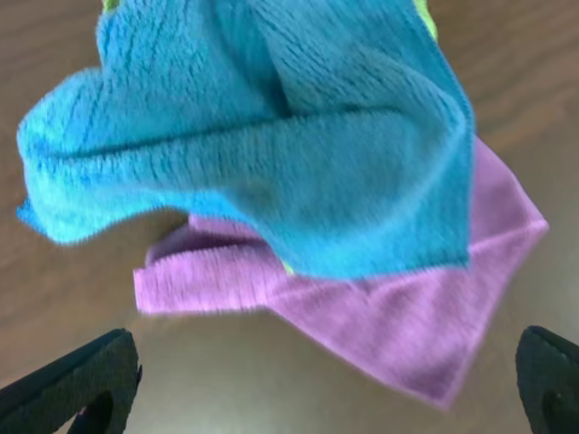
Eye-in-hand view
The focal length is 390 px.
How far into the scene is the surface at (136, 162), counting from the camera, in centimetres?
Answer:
17.8 centimetres
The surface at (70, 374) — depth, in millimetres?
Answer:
77 millimetres
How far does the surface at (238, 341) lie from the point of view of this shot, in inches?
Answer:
9.7 inches
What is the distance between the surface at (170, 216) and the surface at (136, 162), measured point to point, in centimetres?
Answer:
7.8 centimetres
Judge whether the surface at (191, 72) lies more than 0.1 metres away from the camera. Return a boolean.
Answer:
true
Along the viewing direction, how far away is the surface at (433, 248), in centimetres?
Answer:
21.4 centimetres
